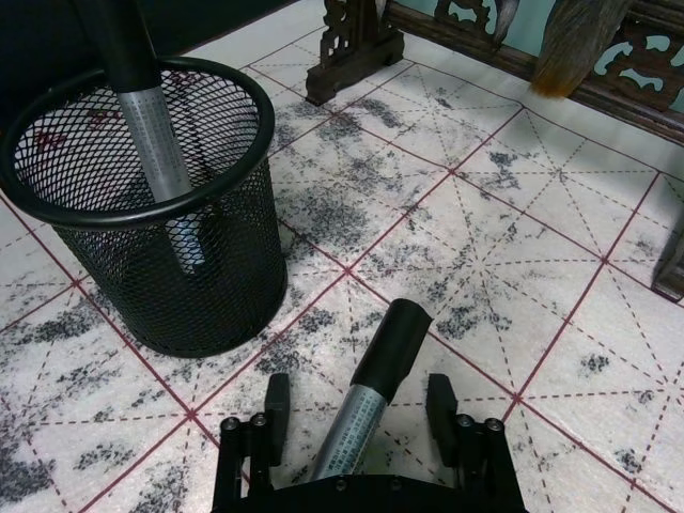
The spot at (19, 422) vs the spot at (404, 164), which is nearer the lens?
The spot at (19, 422)
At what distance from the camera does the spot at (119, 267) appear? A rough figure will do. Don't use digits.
Fourteen centimetres
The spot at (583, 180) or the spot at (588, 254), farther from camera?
The spot at (583, 180)
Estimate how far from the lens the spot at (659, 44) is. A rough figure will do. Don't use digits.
Twenty-one centimetres
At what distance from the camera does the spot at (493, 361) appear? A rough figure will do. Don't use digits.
Nineteen centimetres
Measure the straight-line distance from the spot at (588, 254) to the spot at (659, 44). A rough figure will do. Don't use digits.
Eleven centimetres
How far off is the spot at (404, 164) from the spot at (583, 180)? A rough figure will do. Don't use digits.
Eleven centimetres
